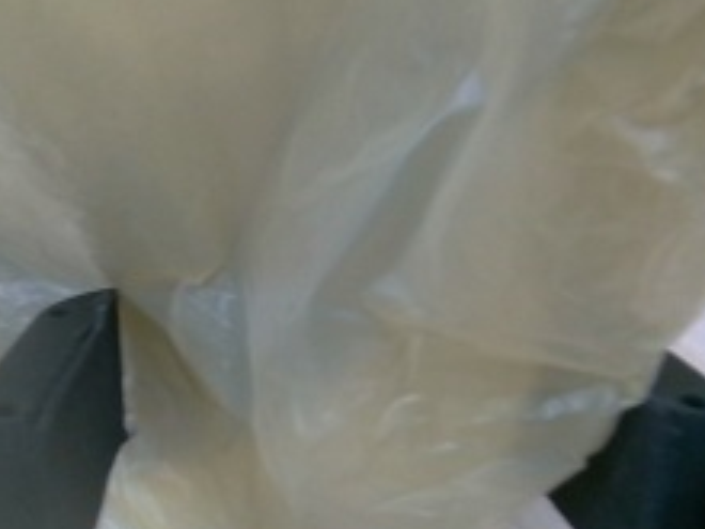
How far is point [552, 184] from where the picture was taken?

Looks like 7 centimeters.

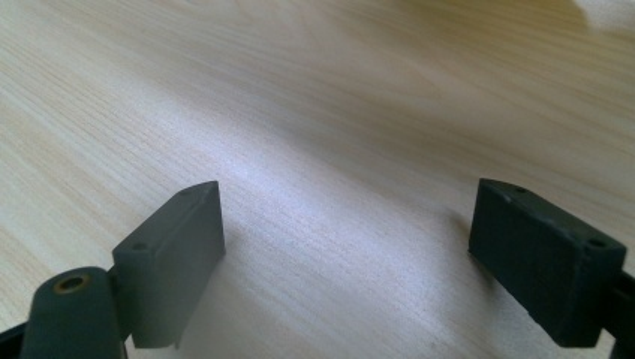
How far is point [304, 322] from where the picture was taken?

Looks like 9 centimeters.

